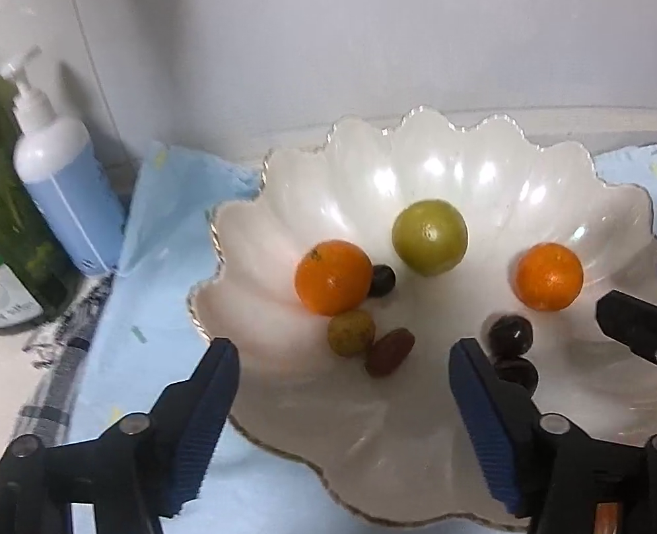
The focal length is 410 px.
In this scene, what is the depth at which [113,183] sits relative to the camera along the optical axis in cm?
30.5

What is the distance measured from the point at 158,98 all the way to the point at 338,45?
0.14 m

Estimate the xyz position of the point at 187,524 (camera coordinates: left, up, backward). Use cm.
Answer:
(7.5, -13.6, -17.3)

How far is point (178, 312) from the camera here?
10.56 inches

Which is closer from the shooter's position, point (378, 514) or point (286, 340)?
point (378, 514)

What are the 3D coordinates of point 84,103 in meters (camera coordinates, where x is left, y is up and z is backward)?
(0.191, 0.122, -0.254)

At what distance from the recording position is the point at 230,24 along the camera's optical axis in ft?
0.77

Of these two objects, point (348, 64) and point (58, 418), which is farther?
point (348, 64)

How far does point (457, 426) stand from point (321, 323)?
0.327 ft

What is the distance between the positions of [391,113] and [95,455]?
0.31 metres

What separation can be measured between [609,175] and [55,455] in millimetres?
432

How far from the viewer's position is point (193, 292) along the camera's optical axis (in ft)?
0.62

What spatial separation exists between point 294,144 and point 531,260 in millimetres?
201

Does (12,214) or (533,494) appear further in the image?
(12,214)

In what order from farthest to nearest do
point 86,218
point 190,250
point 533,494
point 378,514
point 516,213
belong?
point 190,250 → point 516,213 → point 86,218 → point 378,514 → point 533,494

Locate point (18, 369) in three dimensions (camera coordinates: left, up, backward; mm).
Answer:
(243, -85, -243)

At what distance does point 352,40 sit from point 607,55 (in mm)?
245

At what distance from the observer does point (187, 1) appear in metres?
0.22

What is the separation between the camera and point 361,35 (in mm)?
255

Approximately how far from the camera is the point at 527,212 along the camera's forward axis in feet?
0.91

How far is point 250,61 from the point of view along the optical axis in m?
0.26

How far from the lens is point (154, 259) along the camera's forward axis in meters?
0.30

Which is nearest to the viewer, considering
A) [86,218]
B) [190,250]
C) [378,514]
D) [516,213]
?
[378,514]
